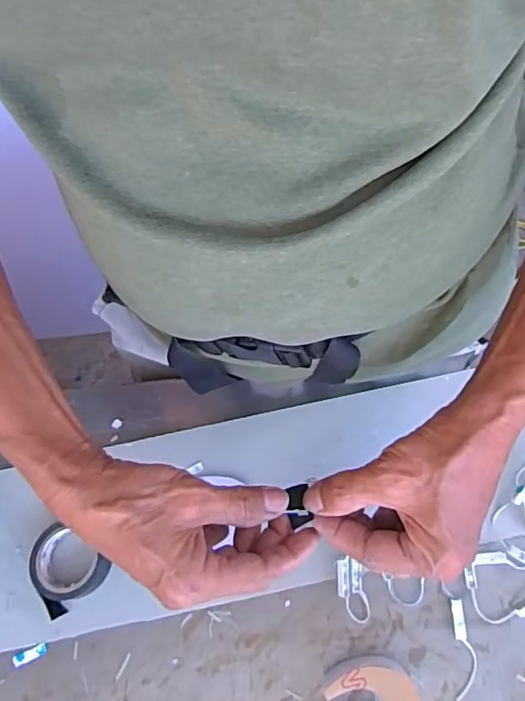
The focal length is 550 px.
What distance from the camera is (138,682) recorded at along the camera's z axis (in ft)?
1.408

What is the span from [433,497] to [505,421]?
5.8 cm

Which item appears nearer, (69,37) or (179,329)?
(69,37)

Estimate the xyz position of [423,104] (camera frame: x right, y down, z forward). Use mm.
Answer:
(73, -112, 237)

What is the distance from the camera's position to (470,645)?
40.4cm

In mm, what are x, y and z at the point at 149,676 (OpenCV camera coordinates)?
(-82, 240, 430)

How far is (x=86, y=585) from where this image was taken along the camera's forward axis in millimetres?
443

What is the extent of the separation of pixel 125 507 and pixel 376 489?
13.8 cm

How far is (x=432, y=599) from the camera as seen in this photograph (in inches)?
16.44

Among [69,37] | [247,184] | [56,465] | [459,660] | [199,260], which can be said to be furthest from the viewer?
[459,660]

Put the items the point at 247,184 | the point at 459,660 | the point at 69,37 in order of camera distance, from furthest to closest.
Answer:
the point at 459,660, the point at 247,184, the point at 69,37

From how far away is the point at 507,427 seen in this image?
0.980 feet

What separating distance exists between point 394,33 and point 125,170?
0.466 ft

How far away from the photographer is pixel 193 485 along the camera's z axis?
0.325 meters

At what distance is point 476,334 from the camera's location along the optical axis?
0.432 meters

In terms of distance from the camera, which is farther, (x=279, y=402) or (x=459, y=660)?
(x=279, y=402)

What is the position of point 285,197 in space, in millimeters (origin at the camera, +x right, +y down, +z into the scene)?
(12, -74, 257)

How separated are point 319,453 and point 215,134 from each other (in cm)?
30.2

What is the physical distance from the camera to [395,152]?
0.808 feet

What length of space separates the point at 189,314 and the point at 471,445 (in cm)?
17.3

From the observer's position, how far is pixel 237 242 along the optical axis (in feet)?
0.854

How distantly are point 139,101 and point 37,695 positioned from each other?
425 mm

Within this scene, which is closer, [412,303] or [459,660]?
[412,303]
